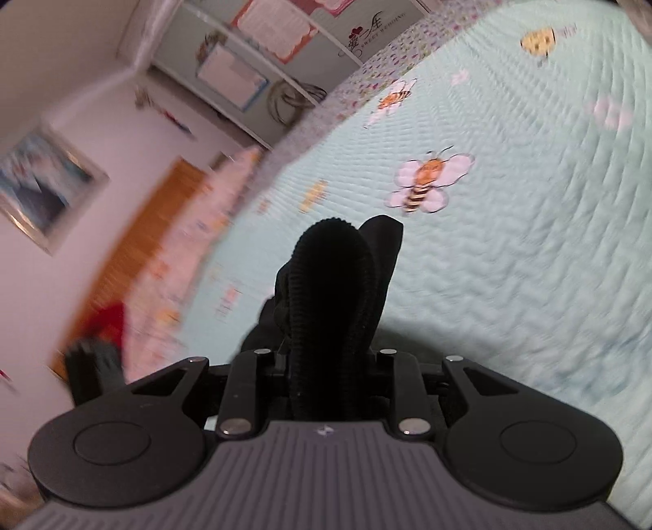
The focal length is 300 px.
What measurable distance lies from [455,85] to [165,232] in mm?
1980

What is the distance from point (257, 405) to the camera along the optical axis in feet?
0.226

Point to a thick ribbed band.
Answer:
(329, 285)

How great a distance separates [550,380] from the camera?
0.143 m

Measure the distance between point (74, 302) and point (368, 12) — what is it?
298.6 cm

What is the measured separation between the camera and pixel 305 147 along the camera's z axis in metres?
1.137

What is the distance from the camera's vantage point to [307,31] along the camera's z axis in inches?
77.66

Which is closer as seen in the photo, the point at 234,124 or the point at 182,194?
the point at 182,194

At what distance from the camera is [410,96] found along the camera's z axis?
58.0 centimetres

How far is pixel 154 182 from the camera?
2.131 m

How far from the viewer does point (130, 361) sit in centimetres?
110.2

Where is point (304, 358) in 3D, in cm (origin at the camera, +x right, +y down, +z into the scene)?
(-0.7, 2.9, 9.2)

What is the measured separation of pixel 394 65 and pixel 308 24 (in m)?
1.711

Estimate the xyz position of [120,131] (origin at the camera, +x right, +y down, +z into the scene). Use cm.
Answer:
(-182.1, -119.2, 201.2)

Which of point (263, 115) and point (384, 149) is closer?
point (384, 149)

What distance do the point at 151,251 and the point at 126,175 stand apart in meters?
0.791

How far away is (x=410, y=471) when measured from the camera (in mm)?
45

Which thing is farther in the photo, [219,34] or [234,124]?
[234,124]
